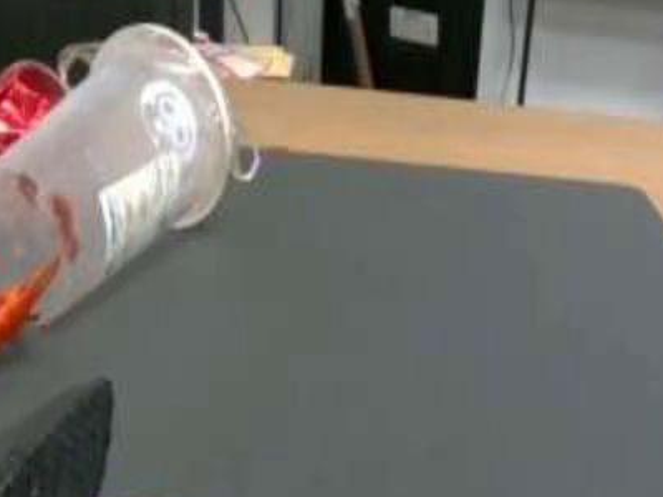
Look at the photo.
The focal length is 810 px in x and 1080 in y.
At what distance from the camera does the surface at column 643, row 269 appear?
approx. 44.5 centimetres

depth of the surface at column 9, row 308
approx. 32.8 centimetres

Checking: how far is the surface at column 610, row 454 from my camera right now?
approx. 29.0 centimetres

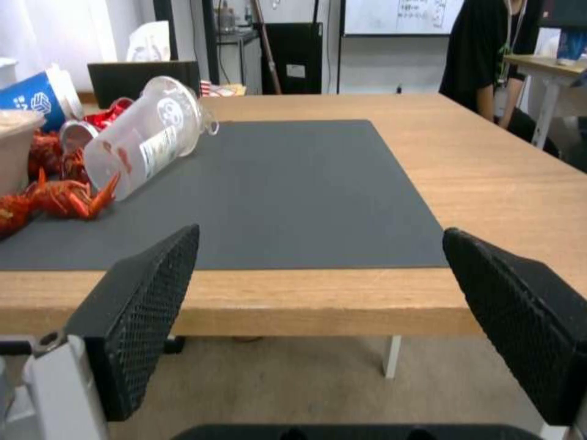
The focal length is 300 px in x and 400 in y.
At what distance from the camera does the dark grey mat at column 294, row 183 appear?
approx. 34.8 centimetres

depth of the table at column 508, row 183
approx. 32.8 centimetres

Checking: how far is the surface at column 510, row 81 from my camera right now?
approx. 155.6 centimetres

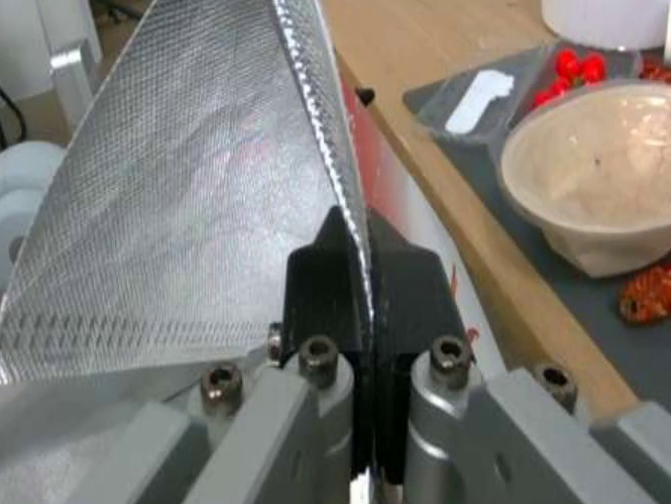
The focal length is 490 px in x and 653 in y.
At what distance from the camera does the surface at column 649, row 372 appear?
approx. 34.7 centimetres

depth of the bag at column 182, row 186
approx. 16.6 centimetres

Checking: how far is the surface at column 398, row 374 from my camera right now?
approx. 9.6 centimetres

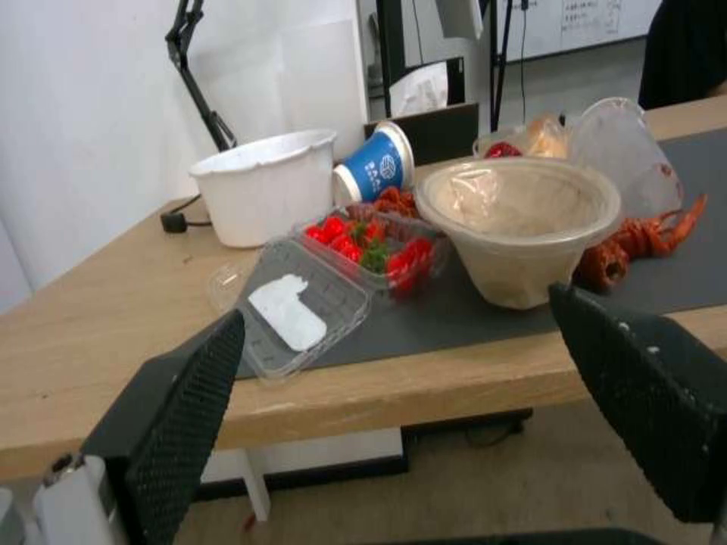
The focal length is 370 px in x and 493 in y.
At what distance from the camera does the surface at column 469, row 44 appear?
approx. 249.8 centimetres

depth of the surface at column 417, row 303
approx. 32.4 centimetres

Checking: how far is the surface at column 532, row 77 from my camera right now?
approx. 270.4 centimetres

